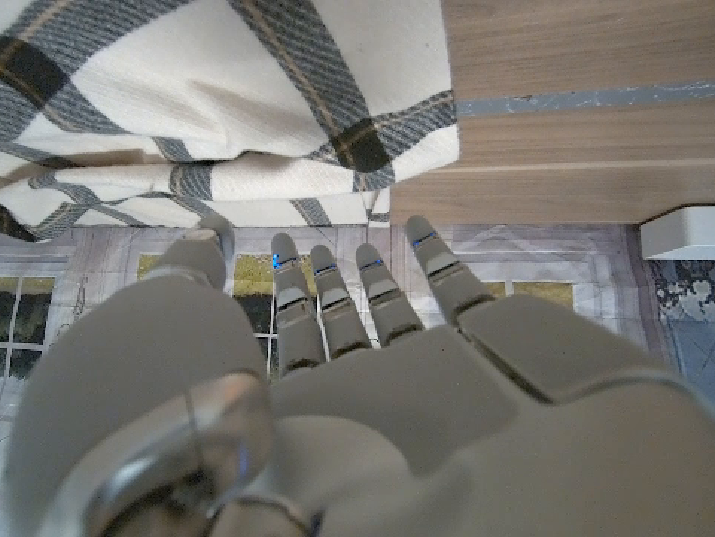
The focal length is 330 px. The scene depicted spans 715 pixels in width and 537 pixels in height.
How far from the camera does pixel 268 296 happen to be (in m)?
0.529

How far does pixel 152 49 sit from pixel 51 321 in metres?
0.632

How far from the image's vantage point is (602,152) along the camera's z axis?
33.2 cm

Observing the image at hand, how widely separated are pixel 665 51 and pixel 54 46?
367 mm

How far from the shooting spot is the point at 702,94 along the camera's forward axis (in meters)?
0.260

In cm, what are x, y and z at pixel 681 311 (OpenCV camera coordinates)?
(41.4, 5.2, 49.4)

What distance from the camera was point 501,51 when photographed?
217mm

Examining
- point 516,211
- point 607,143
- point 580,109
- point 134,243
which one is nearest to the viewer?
point 580,109

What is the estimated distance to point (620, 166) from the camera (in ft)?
1.170

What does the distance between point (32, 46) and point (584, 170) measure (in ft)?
1.518

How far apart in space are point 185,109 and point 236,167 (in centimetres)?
6.0

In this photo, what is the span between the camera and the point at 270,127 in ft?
0.784

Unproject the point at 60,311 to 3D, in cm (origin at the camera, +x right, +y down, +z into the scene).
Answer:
(-57.4, 7.5, 56.3)

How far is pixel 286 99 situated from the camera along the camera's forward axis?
0.781 feet

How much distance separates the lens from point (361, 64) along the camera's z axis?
215 mm

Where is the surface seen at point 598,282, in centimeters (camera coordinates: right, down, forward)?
(32.2, 1.9, 50.2)

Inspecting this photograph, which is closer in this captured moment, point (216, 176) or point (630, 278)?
point (216, 176)

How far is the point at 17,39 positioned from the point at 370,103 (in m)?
0.226

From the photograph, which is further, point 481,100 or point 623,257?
point 623,257

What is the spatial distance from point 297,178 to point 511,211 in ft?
1.041

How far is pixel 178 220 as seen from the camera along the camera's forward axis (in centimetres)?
50.7

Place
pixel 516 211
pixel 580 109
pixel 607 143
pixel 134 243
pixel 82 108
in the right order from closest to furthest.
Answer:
pixel 82 108
pixel 580 109
pixel 607 143
pixel 516 211
pixel 134 243

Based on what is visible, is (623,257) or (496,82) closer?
(496,82)
